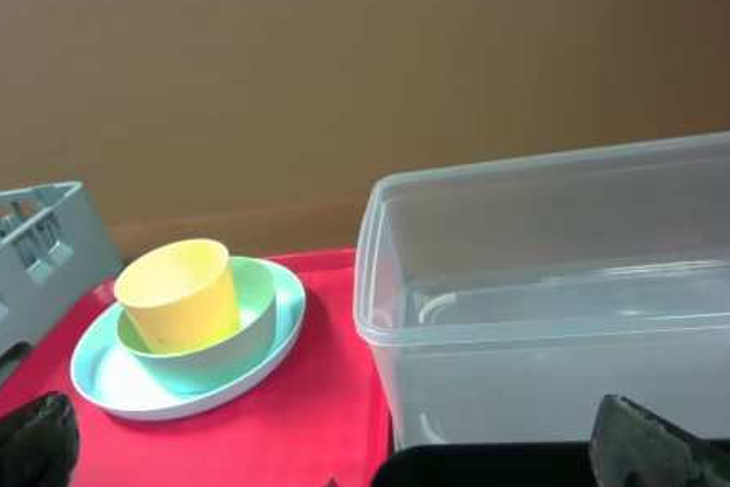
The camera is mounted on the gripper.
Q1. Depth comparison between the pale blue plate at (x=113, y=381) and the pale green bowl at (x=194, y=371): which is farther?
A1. The pale blue plate.

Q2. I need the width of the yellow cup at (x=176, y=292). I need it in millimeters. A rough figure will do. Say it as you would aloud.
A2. Sixty-nine millimetres.

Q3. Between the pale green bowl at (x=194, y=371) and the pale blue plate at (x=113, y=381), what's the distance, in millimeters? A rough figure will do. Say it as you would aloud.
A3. Ninety-four millimetres.

